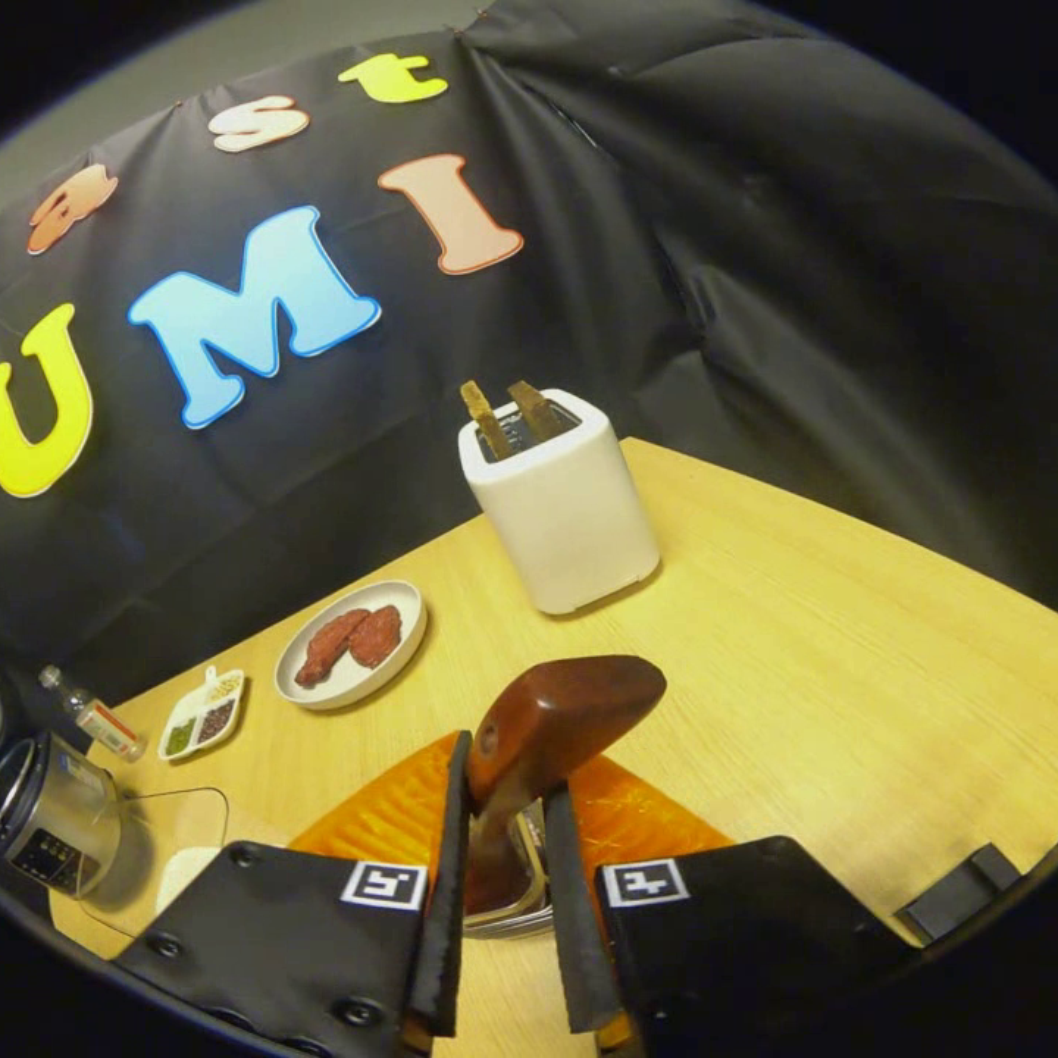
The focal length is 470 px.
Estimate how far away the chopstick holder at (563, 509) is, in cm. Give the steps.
True size ≈ 11.5 cm
Edges: (487, 517), (625, 461)
Size in the image = √((625 − 487)² + (517 − 461)²) = 149 px
Depth = focal length × true size ÷ size in the image = 470 × 11.5 ÷ 149 = 36.3 cm
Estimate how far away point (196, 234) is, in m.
0.510
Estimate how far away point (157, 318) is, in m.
0.538
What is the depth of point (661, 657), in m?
0.331
